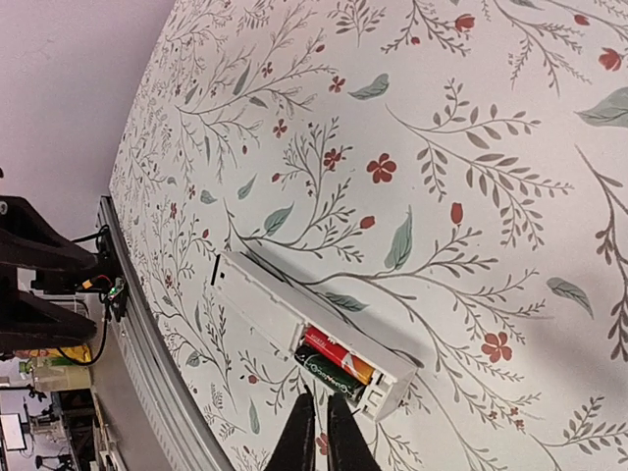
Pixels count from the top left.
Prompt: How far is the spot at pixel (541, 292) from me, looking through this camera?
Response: Approx. 11.3 cm

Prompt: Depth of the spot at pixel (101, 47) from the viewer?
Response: Approx. 47.7 cm

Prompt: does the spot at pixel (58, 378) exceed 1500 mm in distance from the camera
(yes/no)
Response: No

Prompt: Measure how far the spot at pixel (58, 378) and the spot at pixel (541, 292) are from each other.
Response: Approx. 95.5 cm

